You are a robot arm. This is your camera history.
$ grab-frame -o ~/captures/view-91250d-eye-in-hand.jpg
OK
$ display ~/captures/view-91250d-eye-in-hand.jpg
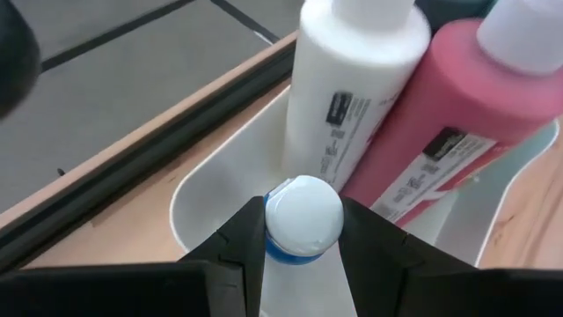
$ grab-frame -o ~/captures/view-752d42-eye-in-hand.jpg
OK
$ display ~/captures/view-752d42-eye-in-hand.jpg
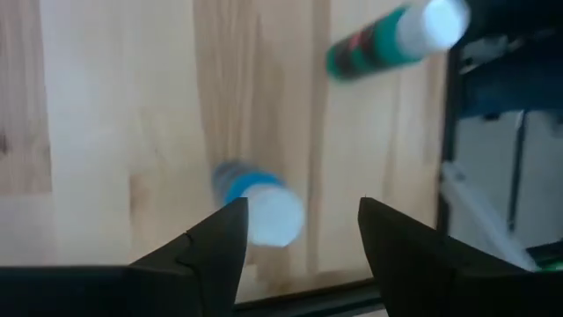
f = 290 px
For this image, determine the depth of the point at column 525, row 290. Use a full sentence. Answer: From the viewpoint of this photo, the point at column 525, row 290 is 44 mm away.
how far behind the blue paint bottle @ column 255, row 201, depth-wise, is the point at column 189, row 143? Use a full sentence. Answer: The depth of the point at column 189, row 143 minus the depth of the blue paint bottle @ column 255, row 201 comes out to 73 mm.
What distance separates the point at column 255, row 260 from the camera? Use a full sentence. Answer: From the lens, the point at column 255, row 260 is about 231 mm away.
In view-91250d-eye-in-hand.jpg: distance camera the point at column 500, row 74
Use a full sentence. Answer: The camera is separated from the point at column 500, row 74 by 89 mm.
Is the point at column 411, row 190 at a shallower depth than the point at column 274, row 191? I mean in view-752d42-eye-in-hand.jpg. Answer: no
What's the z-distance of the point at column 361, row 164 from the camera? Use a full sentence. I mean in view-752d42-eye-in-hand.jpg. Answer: The depth of the point at column 361, row 164 is 257 mm.
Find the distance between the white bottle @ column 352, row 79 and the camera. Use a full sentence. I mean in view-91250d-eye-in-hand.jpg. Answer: The camera sees the white bottle @ column 352, row 79 at a depth of 103 mm.
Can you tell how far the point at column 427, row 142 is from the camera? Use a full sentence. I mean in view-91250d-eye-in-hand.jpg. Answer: Along the camera's viewing axis, the point at column 427, row 142 is 112 mm out.
